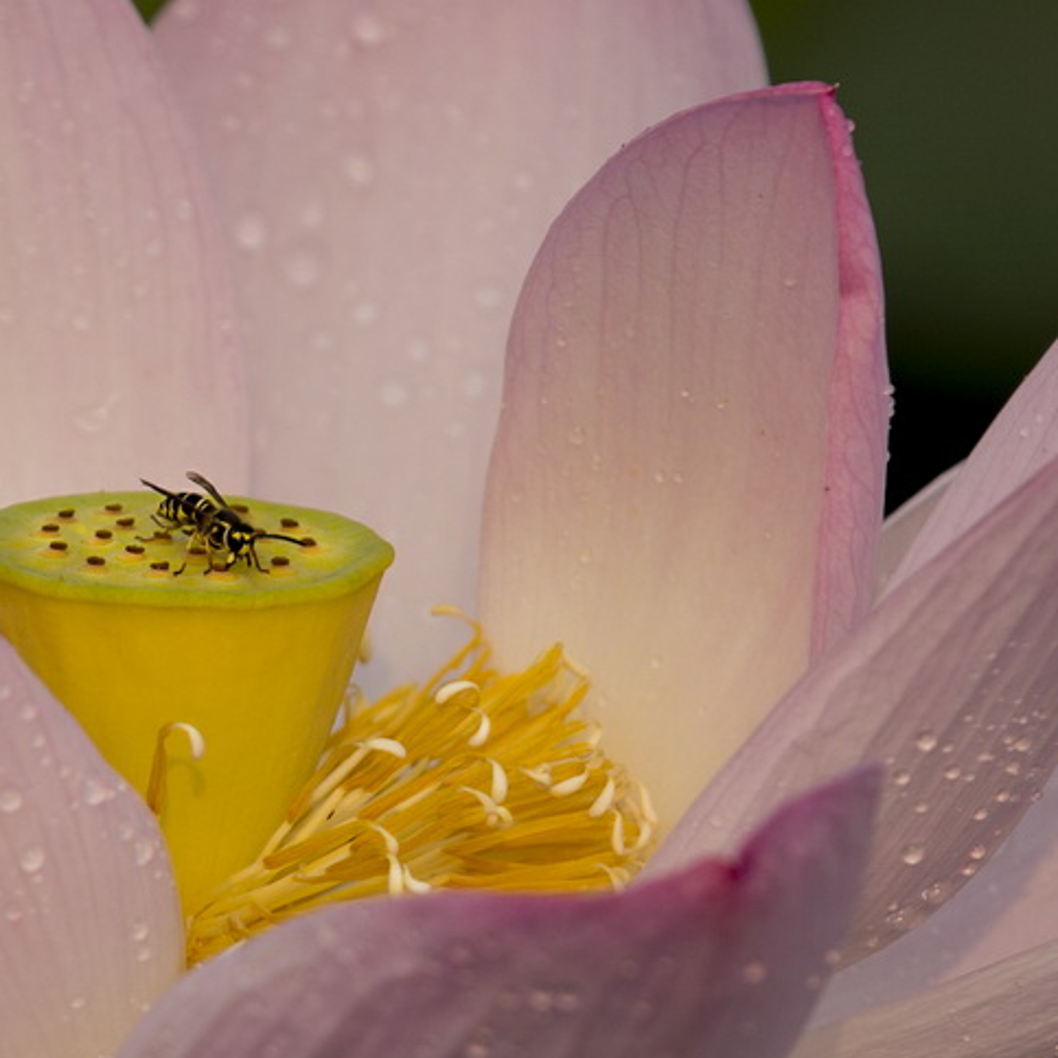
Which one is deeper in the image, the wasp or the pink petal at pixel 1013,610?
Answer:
The wasp
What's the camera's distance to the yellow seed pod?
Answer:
About 230mm
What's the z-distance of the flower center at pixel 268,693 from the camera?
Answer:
About 234mm
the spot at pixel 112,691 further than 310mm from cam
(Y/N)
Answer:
N
